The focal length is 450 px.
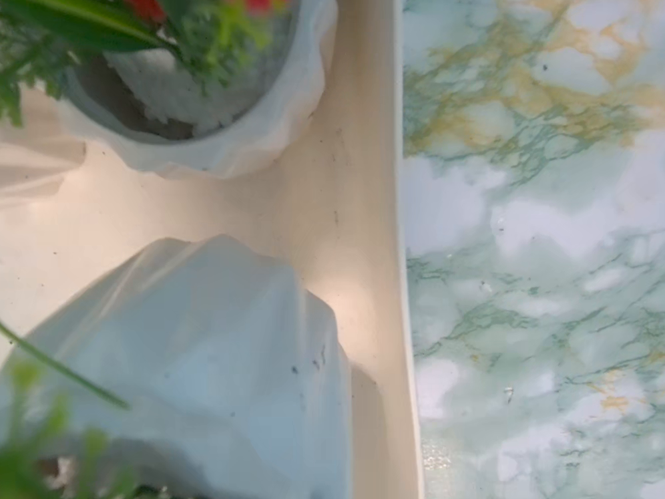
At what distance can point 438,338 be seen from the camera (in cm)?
21.9

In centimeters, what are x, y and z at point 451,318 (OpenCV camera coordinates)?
(5.6, 3.2, 21.8)

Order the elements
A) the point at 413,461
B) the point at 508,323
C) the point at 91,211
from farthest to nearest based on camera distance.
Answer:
the point at 508,323 → the point at 91,211 → the point at 413,461

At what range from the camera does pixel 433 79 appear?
20.2cm

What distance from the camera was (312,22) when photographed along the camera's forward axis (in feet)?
0.40

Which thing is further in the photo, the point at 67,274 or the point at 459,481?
the point at 459,481

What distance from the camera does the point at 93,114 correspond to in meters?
0.12

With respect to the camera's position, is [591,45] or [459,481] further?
[459,481]

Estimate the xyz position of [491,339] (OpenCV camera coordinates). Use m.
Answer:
(0.076, 0.042, 0.221)

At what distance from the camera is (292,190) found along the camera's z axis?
0.20m

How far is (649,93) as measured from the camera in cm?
20.9

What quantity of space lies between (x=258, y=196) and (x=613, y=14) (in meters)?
0.16

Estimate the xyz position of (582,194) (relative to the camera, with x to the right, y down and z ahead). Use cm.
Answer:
(11.0, -2.2, 21.3)

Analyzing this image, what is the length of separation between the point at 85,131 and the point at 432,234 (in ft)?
0.48

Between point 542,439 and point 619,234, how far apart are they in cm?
10.0

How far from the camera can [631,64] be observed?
207mm

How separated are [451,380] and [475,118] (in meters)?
0.11

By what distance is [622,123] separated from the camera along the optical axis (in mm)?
210

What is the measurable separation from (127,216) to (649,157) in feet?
0.76

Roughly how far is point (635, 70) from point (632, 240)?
0.222 feet

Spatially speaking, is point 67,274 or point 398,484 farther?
point 67,274

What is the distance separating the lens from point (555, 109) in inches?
8.16

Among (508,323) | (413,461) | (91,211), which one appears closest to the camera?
(413,461)
